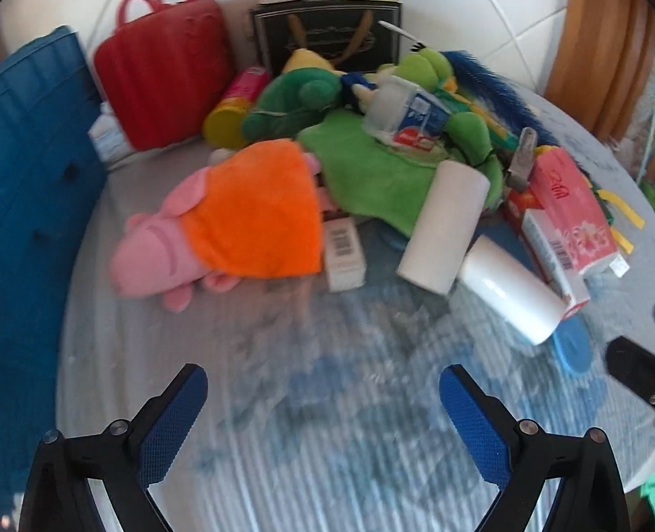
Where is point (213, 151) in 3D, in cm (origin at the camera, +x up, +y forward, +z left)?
(13.9, 30.2, 13.5)

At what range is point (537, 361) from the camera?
0.157 metres

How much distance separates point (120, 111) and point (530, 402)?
571 millimetres

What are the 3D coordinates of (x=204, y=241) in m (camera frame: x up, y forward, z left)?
(0.017, 0.175, 0.081)

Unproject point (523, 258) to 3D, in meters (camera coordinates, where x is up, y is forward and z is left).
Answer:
(0.009, 0.205, -0.170)

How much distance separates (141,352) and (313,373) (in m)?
0.138

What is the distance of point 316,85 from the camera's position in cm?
24.9

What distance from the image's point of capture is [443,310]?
18.6 cm

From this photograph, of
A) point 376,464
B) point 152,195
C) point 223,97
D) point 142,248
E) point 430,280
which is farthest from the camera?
point 223,97

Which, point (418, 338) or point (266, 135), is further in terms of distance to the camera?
point (266, 135)

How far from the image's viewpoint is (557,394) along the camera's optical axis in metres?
0.142

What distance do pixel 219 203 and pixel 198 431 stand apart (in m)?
0.148

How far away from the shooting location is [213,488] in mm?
129

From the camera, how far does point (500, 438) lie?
2.21 inches

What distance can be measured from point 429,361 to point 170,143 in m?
0.421

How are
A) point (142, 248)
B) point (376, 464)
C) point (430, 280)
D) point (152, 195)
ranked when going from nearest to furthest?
1. point (376, 464)
2. point (142, 248)
3. point (430, 280)
4. point (152, 195)

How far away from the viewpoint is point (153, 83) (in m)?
0.275

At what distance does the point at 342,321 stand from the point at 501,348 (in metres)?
0.116

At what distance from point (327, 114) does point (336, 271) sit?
0.577 ft

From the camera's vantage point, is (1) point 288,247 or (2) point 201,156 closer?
(1) point 288,247

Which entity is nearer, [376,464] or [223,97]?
[376,464]

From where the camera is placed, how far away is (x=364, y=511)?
4.73 inches

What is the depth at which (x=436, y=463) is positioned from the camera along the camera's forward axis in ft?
0.435
